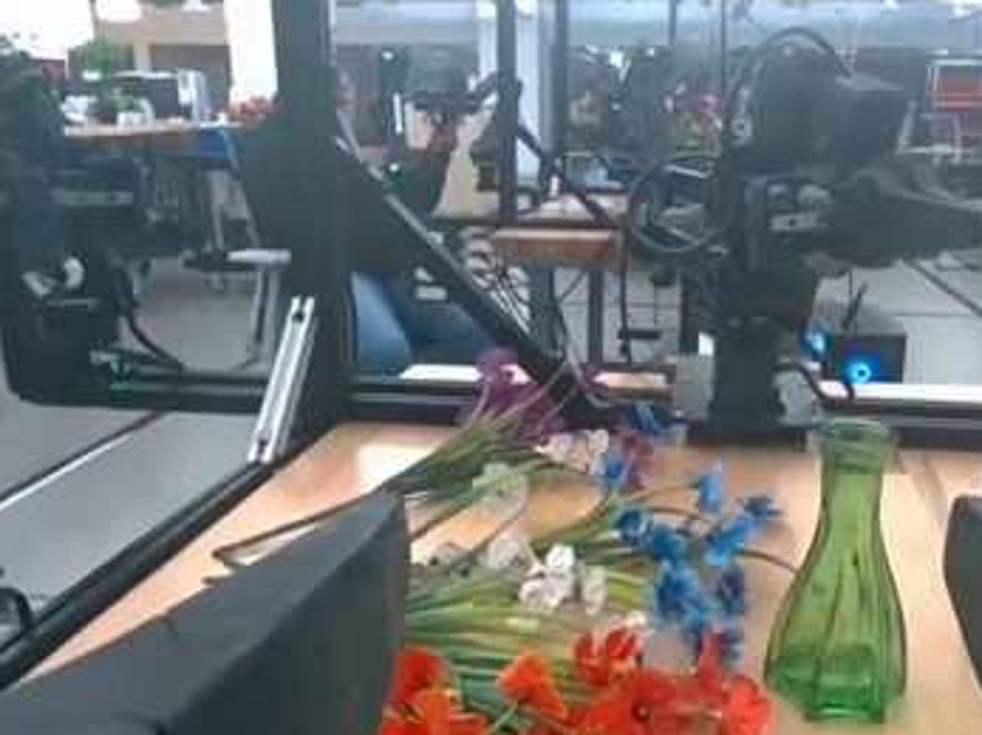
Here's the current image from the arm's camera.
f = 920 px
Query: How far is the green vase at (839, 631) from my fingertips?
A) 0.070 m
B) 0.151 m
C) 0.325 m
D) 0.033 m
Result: C
